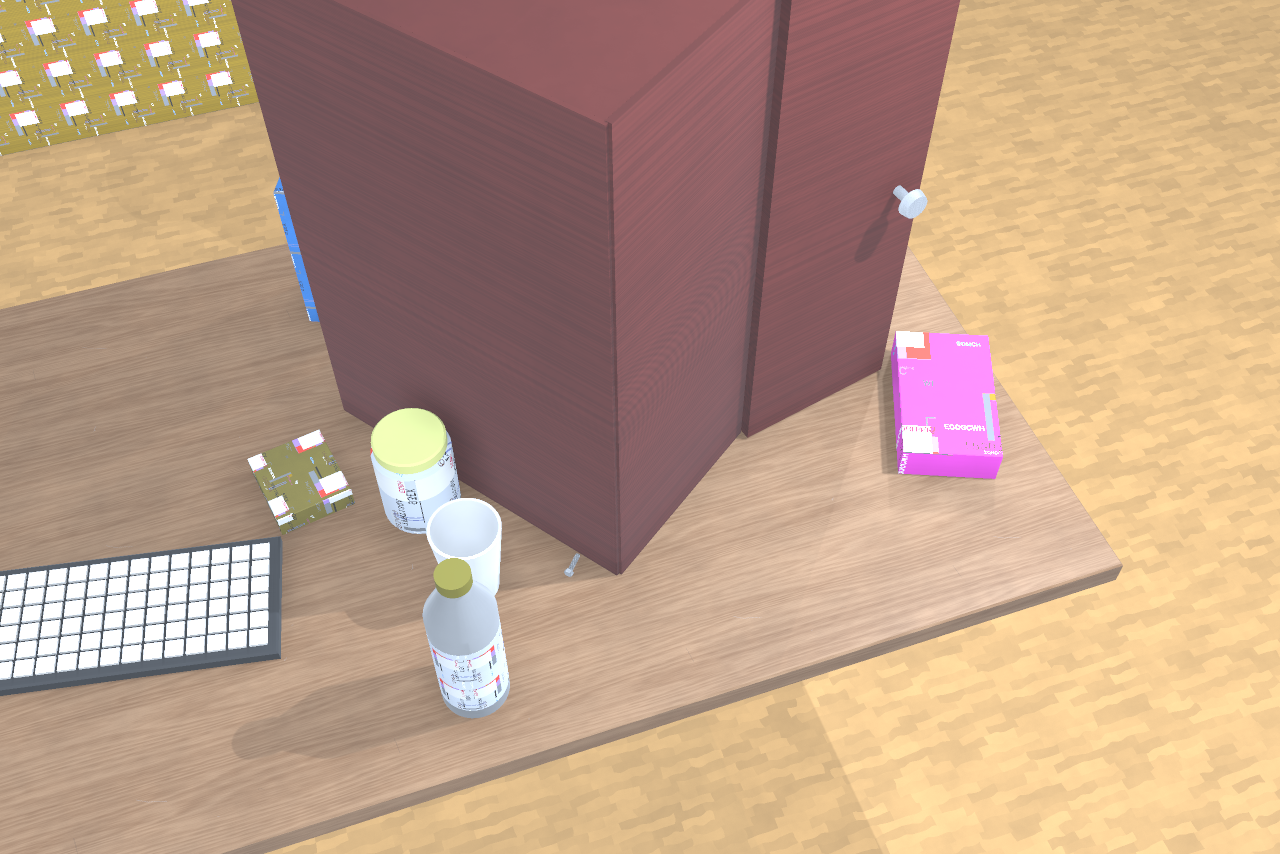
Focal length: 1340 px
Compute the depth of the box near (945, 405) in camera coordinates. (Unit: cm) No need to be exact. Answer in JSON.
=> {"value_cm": 137}
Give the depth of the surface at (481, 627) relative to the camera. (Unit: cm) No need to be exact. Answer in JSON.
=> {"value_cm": 110}
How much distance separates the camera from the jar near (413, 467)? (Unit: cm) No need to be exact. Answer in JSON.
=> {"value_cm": 124}
